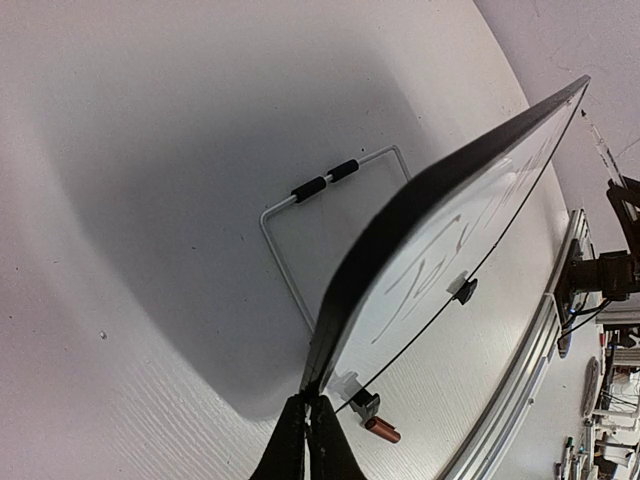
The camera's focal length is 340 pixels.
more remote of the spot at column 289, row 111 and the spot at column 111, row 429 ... spot at column 289, row 111
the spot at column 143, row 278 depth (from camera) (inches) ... 7.3
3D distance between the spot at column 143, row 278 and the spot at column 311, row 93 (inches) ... 7.7
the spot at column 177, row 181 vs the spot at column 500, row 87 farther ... spot at column 500, row 87
